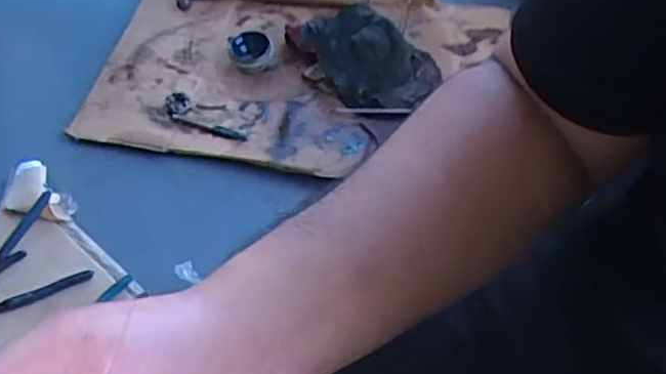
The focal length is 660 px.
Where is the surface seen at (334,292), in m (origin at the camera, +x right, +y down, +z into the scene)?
(0.001, 0.041, 0.259)

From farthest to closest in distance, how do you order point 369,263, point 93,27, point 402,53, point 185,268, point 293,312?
point 93,27 > point 402,53 > point 185,268 > point 369,263 > point 293,312

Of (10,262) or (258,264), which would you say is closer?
(258,264)

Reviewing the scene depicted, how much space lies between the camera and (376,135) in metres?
1.007

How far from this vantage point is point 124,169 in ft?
3.288

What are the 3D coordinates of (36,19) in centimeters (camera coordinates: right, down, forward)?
(-58.5, -33.0, 128.9)

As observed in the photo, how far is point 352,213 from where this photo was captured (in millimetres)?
280

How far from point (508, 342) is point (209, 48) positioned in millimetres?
854

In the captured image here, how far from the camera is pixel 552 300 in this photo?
0.457m

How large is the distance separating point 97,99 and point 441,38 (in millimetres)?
590

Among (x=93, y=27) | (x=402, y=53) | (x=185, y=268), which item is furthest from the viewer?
(x=93, y=27)

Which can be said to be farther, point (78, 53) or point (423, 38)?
point (78, 53)

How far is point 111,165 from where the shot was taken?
1.009m

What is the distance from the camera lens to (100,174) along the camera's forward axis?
3.278 feet

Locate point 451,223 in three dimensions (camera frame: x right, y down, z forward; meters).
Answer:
(0.055, 0.017, 0.310)

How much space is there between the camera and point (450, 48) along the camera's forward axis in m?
1.139

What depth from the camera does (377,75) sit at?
1067mm

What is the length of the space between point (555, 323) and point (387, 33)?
74.9 cm

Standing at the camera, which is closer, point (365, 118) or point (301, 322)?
point (301, 322)

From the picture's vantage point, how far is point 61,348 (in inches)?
7.32

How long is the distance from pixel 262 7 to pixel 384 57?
255mm

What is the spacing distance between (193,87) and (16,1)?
1.536 ft

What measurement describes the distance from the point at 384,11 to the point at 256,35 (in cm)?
23.2
